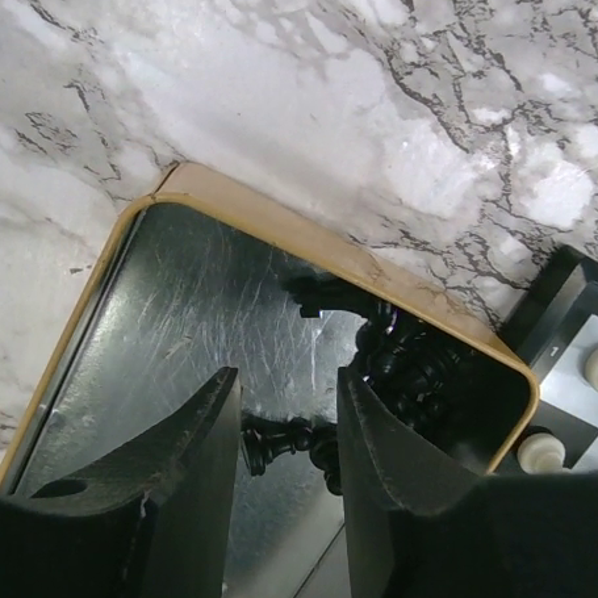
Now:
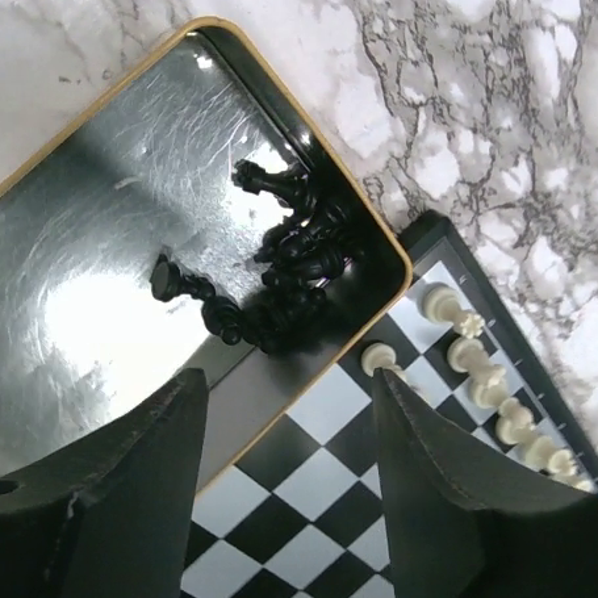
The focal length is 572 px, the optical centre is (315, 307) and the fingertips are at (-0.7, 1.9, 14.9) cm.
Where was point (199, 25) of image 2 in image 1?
[142, 205]
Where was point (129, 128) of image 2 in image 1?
[155, 293]
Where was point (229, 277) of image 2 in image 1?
[324, 406]
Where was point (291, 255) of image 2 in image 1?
[384, 372]
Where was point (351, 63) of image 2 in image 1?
[389, 114]
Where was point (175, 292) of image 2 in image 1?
[269, 459]
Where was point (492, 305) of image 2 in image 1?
out of view
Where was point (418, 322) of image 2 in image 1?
[585, 395]
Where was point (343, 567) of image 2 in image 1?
out of view
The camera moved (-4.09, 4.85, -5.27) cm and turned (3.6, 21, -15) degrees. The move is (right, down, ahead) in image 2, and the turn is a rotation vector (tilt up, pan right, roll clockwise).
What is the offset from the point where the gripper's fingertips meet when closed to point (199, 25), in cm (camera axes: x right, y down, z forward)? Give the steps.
Match in image 1: (142, 205)
Lens distortion: small
Without the rotation = (142, 205) rotated by (-3.6, -21, 15) degrees = (-84, 146)
Disparity in x = -84 - 199 = -283 px
Pixels from centre = -84 - 315 = -399 px
Depth = (focal length · move right - pixels from centre · move ahead) / disparity = (572 · (-4.09) - (-399) · (-5.27)) / (-283) = (-2339.48 - 2102.73) / (-283) = -4442.21 / (-283) = 15.7 cm
Right of the camera = (x - centre x) · depth / focal length = (199 - 315) · 15.7 / 572 = -3.2 cm
Down from the camera = (y - centre y) · depth / focal length = (25 - 307) · 15.7 / 572 = -7.7 cm
Offset = (right, down, depth) - fingertips = (-3.2, -7.7, 15.7) - (-0.7, 1.9, 14.9) = (-2.5, -9.6, 0.8) cm
Would the fingertips close on that exact spot? no
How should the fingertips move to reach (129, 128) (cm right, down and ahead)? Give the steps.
Match in image 1: (155, 293)
Lens distortion: small
Without the rotation = (155, 293) rotated by (-3.6, -21, 15) degrees = (-100, 250)
Disparity in x = -100 - 129 = -229 px
Pixels from centre = -100 - 315 = -415 px
Depth = (focal length · move right - pixels from centre · move ahead) / disparity = (572 · (-4.09) - (-415) · (-5.27)) / (-229) = (-2339.48 - 2187.05) / (-229) = -4526.53 / (-229) = 19.8 cm
Right of the camera = (x - centre x) · depth / focal length = (129 - 315) · 19.8 / 572 = -6.4 cm
Down from the camera = (y - centre y) · depth / focal length = (128 - 307) · 19.8 / 572 = -6.2 cm
Offset = (right, down, depth) - fingertips = (-6.4, -6.2, 19.8) - (-0.7, 1.9, 14.9) = (-5.7, -8.1, 4.9) cm
Would the fingertips close on that exact spot? no
